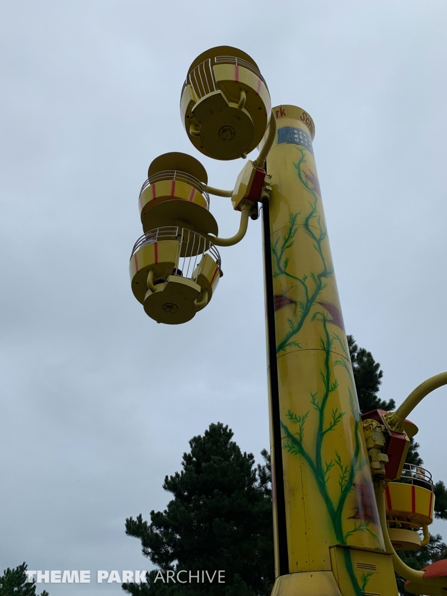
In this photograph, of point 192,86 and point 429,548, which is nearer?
point 192,86

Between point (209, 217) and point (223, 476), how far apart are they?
38.1 ft

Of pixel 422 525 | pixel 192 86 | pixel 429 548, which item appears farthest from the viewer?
pixel 429 548

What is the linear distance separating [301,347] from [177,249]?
115 inches

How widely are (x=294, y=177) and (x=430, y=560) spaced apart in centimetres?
1558

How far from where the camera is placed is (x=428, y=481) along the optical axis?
8.85 metres

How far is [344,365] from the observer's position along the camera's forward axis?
7.74 meters

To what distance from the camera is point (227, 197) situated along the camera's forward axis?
12.0 metres

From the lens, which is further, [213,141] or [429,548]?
[429,548]

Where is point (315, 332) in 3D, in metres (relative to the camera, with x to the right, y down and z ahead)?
(1.42, 0.53, 7.87)

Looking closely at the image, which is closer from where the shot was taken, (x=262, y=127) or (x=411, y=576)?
(x=411, y=576)

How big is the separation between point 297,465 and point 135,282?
14.3 feet

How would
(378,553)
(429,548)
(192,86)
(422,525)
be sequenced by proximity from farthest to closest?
(429,548) > (192,86) > (422,525) > (378,553)

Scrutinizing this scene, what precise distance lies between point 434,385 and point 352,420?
1210 mm

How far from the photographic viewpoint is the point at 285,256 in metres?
8.80

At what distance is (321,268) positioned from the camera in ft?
28.5

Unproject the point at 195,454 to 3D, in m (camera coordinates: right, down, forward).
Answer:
(-1.11, 6.28, 20.45)

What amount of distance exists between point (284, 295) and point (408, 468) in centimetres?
1136

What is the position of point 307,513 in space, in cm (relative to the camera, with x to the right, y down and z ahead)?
(105, 271, 640)

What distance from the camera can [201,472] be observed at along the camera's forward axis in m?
19.7

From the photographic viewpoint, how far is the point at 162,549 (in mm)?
17703

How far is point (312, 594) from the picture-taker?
5684 mm

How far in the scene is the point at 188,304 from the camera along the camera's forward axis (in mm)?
9414
